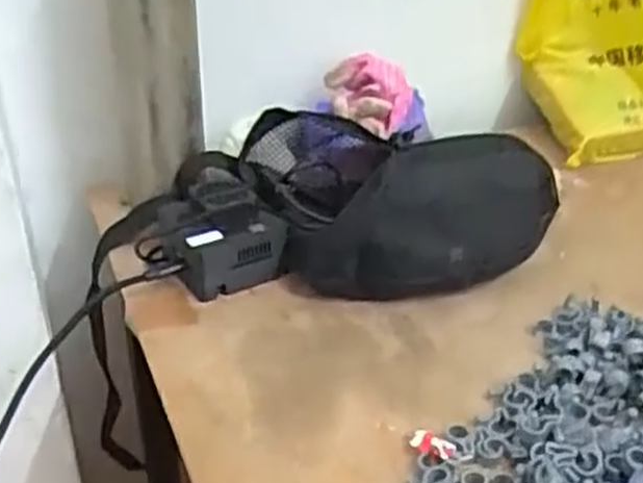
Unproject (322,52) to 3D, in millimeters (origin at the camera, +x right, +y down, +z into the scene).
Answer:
(1, -220, 1020)

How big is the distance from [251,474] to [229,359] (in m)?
0.097

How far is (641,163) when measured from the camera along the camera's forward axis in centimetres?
82.8

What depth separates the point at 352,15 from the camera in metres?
0.934

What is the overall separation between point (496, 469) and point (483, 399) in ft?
0.211

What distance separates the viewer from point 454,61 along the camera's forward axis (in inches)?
45.23

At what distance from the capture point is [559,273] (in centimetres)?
65.8

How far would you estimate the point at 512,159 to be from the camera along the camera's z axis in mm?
684

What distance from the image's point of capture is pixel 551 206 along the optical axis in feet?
2.310

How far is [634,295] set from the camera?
64.6cm

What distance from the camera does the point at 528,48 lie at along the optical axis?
2.876 ft

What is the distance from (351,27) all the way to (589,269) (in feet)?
1.423

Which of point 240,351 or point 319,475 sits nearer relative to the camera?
point 319,475

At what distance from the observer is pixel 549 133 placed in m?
0.842

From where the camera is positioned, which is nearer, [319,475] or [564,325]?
[319,475]

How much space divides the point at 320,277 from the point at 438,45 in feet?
1.986

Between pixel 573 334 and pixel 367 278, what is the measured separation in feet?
0.497

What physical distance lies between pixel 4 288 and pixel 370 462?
31.0cm

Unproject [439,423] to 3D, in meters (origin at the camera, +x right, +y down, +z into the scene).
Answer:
(0.073, 0.113, 0.498)

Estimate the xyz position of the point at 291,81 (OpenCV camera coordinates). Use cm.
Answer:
(-3.7, -19.7, 107.9)
